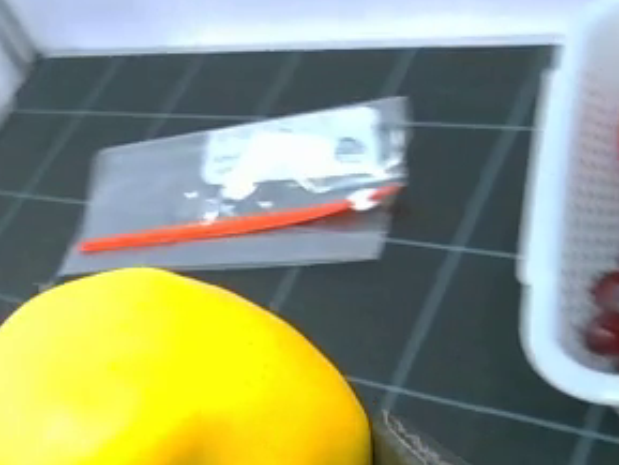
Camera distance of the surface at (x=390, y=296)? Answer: Estimated at 55.0 centimetres.
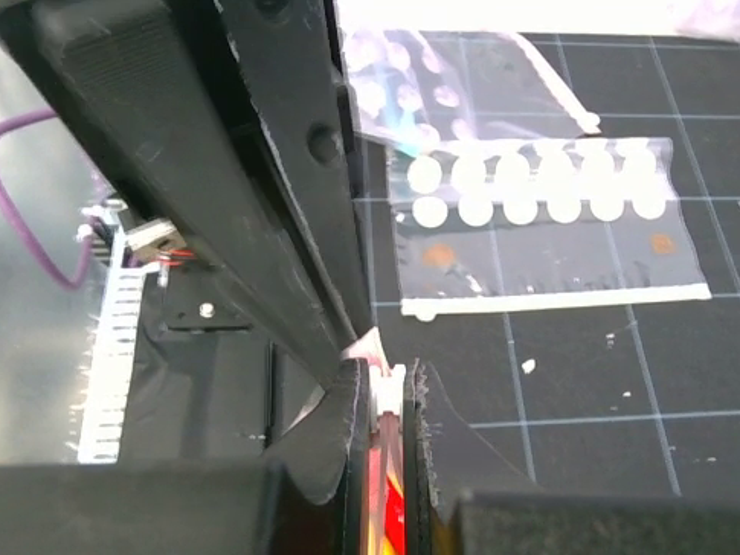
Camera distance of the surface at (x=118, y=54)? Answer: Estimated at 11.4 centimetres.
